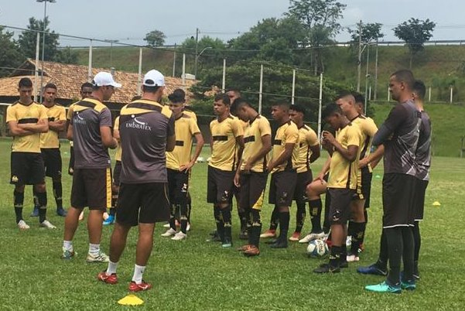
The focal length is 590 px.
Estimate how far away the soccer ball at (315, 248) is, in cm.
805.1
